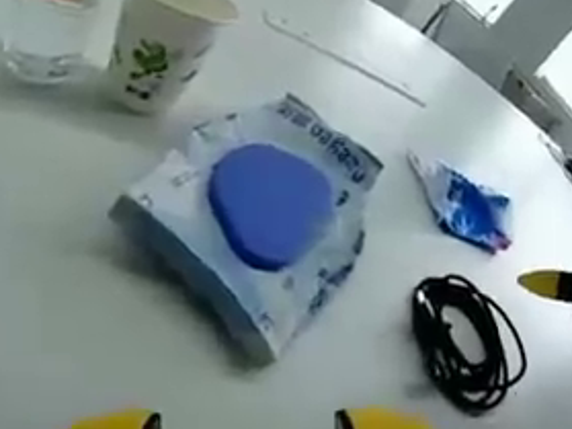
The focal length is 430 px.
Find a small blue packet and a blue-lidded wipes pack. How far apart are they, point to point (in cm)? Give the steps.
Small blue packet: at (466, 208), depth ≈ 42.1 cm
Blue-lidded wipes pack: at (259, 212), depth ≈ 24.5 cm
Offset across the image ≈ 22.6 cm
Depth offset = 42.1 − 24.5 = 17.6 cm
Distance = √(offset across the image² + depth offset²) = √(22.6² + 17.6²) = 28.6 cm
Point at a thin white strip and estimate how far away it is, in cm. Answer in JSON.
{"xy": [339, 58], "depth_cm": 53.9}
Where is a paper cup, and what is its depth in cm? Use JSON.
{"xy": [154, 40], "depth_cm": 22.5}
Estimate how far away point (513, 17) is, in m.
2.570
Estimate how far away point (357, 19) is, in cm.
77.1
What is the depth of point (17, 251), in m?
0.171
